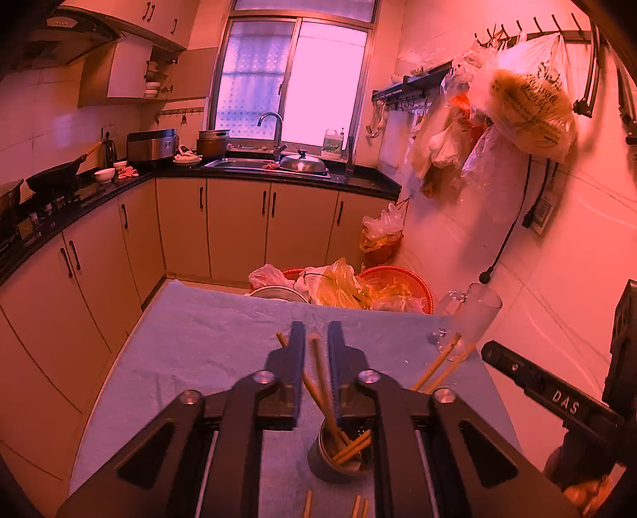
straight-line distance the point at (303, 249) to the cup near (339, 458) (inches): 50.9
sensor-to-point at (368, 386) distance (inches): 2.7
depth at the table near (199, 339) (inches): 14.6
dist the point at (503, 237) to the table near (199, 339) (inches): 29.8
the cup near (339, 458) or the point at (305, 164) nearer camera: cup near (339, 458)
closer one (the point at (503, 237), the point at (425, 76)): point at (503, 237)
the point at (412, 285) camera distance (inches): 33.7
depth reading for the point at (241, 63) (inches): 53.1
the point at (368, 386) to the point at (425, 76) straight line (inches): 44.5
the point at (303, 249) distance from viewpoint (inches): 56.8
